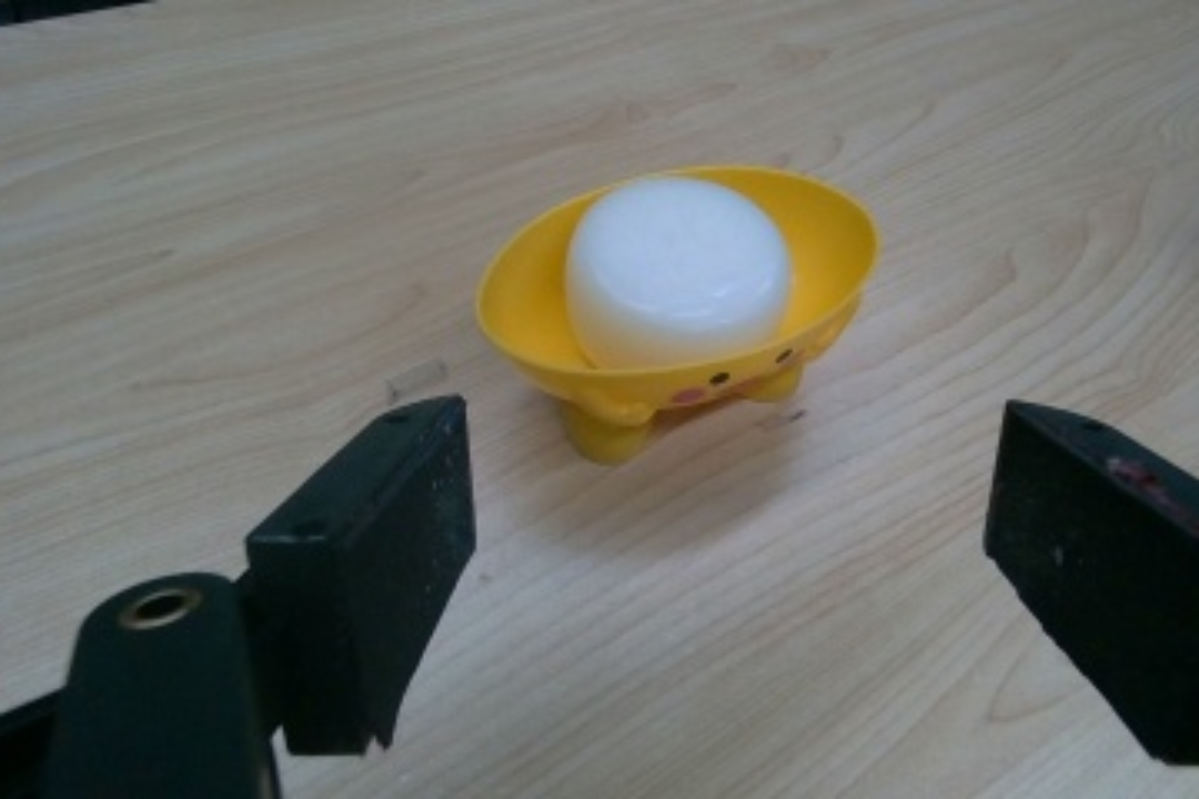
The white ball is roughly 6.1cm across.
